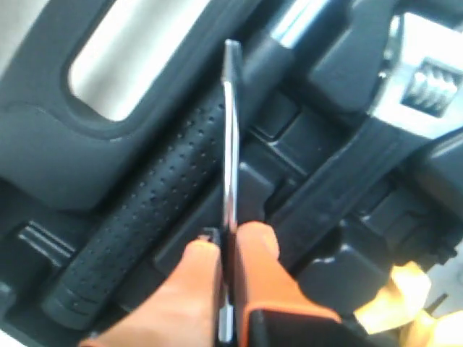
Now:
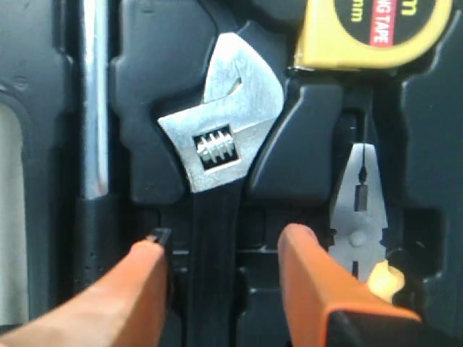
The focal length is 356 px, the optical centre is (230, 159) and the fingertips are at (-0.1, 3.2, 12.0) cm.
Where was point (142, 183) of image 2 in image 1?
[334, 65]
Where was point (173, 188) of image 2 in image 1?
[357, 94]
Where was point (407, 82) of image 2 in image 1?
out of view
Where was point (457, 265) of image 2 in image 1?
out of view
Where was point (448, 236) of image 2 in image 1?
out of view
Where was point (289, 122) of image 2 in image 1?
out of view
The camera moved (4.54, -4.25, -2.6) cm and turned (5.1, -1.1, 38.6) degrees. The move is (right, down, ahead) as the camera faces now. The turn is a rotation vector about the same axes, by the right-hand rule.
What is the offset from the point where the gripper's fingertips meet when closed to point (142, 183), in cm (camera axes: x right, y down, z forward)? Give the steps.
Same point in image 1: (334, 65)
Lens distortion: small
With the camera's turn undone = (334, 65) rotated by (-5.1, 1.1, -38.6) degrees = (269, 51)
Disparity in y = 51 - 183 = -132 px
Pixels from centre = 51 - 159 = -108 px
Depth = (focal length × move down - pixels from centre × move ahead) / disparity = (356 × (-4.25) - (-108) × (-2.6)) / (-132) = (-1513 - 280.8) / (-132) = -1793.8 / (-132) = 13.6 cm
Right of the camera = (x - centre x) × depth / focal length = (142 - 230) × 13.6 / 356 = -3.4 cm
Down from the camera = (y - centre y) × depth / focal length = (183 - 159) × 13.6 / 356 = 0.9 cm
Offset = (right, down, depth) - fingertips = (-3.4, 0.9, 13.6) - (-0.1, 3.2, 12.0) = (-3.3, -2.3, 1.6) cm
Between the fingers? no
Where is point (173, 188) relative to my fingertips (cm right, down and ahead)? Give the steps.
Same point in image 1: (357, 94)
Lens distortion: small
With the camera's turn undone = (357, 94) rotated by (-5.1, 1.1, -38.6) degrees = (304, 58)
Disparity in x = 304 - 173 = 131 px
Pixels from centre = 304 - 230 = 74 px
Depth = (focal length × move right - pixels from centre × move ahead) / disparity = (356 × 4.54 - 74 × (-2.6)) / 131 = (1616.24 - (-192.4)) / 131 = 1808.64 / 131 = 13.8 cm
Right of the camera = (x - centre x) × depth / focal length = (173 - 230) × 13.8 / 356 = -2.2 cm
Down from the camera = (y - centre y) × depth / focal length = (188 - 159) × 13.8 / 356 = 1.1 cm
Offset = (right, down, depth) - fingertips = (-2.2, 1.1, 13.8) - (-0.1, 3.2, 12.0) = (-2.1, -2.1, 1.8) cm
Between the fingers? no
